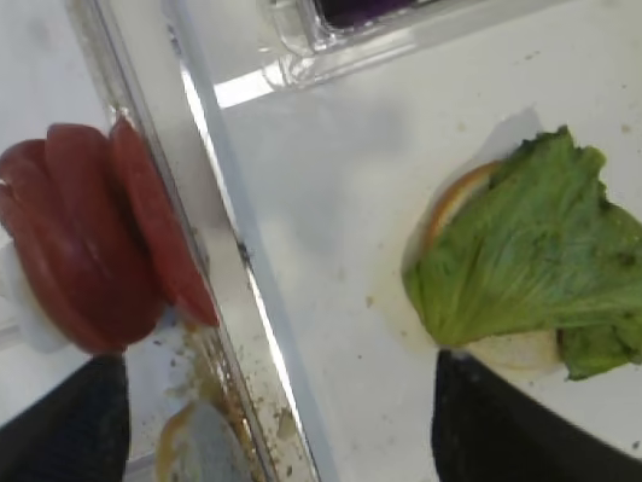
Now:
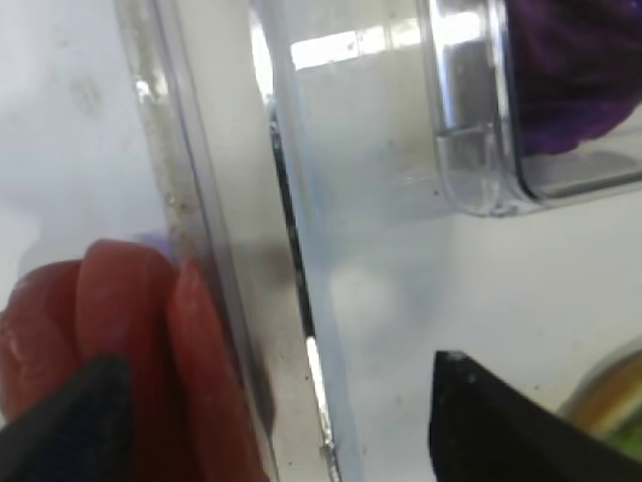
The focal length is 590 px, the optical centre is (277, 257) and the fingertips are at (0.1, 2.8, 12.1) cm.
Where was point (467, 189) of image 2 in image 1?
[296, 31]
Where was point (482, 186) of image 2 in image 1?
[306, 30]
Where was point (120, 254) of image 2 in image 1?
[71, 132]
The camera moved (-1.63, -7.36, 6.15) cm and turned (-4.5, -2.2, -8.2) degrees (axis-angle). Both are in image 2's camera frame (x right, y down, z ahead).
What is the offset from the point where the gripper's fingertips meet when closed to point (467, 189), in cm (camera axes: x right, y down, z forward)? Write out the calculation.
Same point in image 1: (296, 31)
Lens distortion: small
Corrected for the turn = (296, 31) rotated by (4.5, 2.2, 8.2) degrees = (356, -18)
Parallax in y = -18 - 189 = -207 px
Pixels from centre = -18 - 257 = -275 px
Depth = (focal length * move down - pixels from centre * move ahead) / parallax = (590 * (-7.36) - (-275) * 6.15) / (-207) = (-4342.4 - (-1691.25)) / (-207) = -2651.15 / (-207) = 12.8 cm
Right of the camera = (x - centre x) * depth / focal length = (467 - 277) * 12.8 / 590 = 4.1 cm
Down from the camera = (y - centre y) * depth / focal length = (189 - 257) * 12.8 / 590 = -1.5 cm
From the fingertips = (right, down, depth) - fingertips = (4.1, -1.5, 12.8) - (0.1, 2.8, 12.1) = (4.0, -4.3, 0.7) cm
Would the fingertips close on that exact spot? no
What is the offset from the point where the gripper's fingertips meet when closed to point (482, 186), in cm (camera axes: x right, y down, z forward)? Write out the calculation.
Same point in image 1: (306, 30)
Lens distortion: small
Corrected for the turn = (306, 30) rotated by (4.5, 2.2, 8.2) degrees = (367, -17)
Parallax in y = -17 - 186 = -203 px
Pixels from centre = -17 - 257 = -274 px
Depth = (focal length * move down - pixels from centre * move ahead) / parallax = (590 * (-7.36) - (-274) * 6.15) / (-203) = (-4342.4 - (-1685.1)) / (-203) = -2657.3 / (-203) = 13.1 cm
Right of the camera = (x - centre x) * depth / focal length = (482 - 277) * 13.1 / 590 = 4.6 cm
Down from the camera = (y - centre y) * depth / focal length = (186 - 257) * 13.1 / 590 = -1.6 cm
From the fingertips = (right, down, depth) - fingertips = (4.6, -1.6, 13.1) - (0.1, 2.8, 12.1) = (4.5, -4.4, 1.0) cm
Would the fingertips close on that exact spot? no
